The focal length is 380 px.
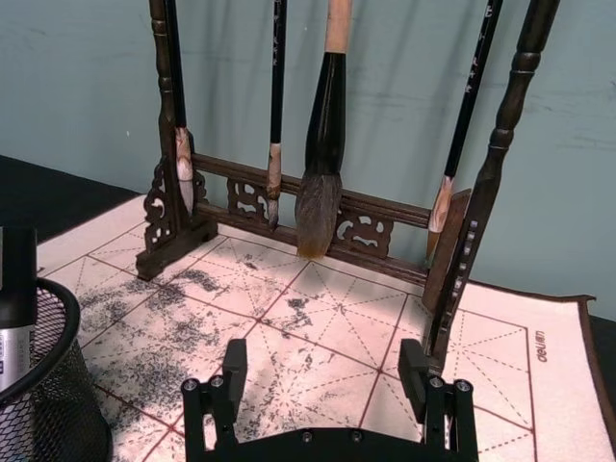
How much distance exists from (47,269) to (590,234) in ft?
1.561

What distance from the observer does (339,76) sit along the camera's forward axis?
22.3cm

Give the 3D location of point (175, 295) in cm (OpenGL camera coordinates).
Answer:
(-11.4, -5.4, -32.3)

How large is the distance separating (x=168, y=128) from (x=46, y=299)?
165 millimetres

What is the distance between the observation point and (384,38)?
31.6 centimetres

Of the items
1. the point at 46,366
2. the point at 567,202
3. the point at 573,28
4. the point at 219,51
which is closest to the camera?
the point at 46,366

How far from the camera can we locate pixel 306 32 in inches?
13.12

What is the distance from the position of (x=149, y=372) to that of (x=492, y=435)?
0.223 metres

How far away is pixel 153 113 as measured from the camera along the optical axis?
1.412 ft

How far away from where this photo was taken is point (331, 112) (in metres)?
0.231

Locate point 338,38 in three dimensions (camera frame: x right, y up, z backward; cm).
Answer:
(1.7, 11.0, -21.3)

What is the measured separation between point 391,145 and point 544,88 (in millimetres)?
127

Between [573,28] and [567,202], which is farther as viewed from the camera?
[567,202]

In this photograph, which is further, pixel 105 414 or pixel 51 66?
pixel 51 66

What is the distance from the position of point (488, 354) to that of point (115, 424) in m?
0.259

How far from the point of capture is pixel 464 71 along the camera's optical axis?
0.303 metres

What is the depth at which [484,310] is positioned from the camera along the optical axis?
32.8 centimetres

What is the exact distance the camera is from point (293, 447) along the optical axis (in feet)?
0.350

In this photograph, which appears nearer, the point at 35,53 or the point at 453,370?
the point at 453,370

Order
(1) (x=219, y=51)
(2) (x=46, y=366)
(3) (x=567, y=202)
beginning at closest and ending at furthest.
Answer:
(2) (x=46, y=366), (3) (x=567, y=202), (1) (x=219, y=51)

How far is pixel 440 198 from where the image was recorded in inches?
9.18

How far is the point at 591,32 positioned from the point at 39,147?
0.628m

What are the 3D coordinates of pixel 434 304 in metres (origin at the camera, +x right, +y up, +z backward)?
(0.088, -0.051, -0.265)
